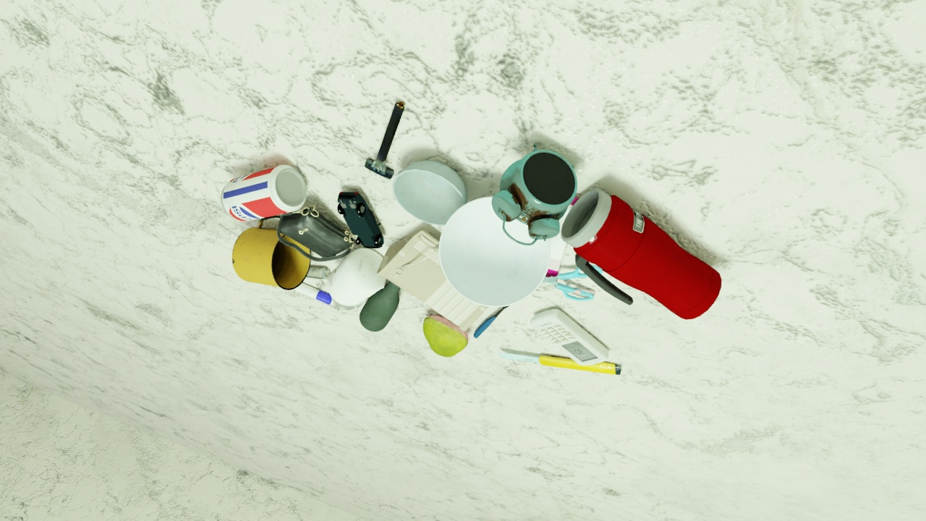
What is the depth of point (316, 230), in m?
1.035
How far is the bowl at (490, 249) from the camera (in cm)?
88.5
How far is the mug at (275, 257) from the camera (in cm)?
113.8
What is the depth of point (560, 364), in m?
1.164
